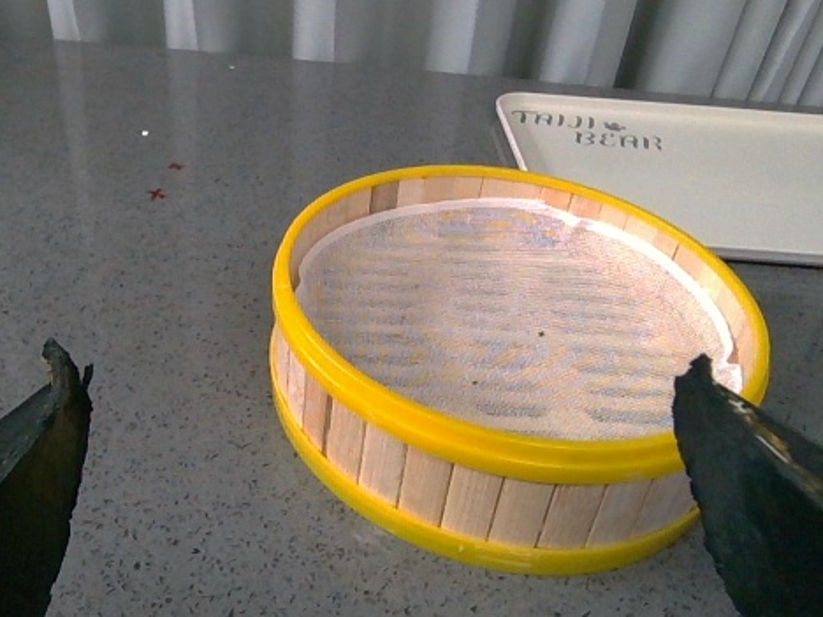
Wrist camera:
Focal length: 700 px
shift to point the fingers at the yellow-rimmed wooden steamer basket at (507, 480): right: 6 centimetres, down: 12 centimetres
forward distance from the fingertips along the gripper's axis to the yellow-rimmed wooden steamer basket: 9 centimetres
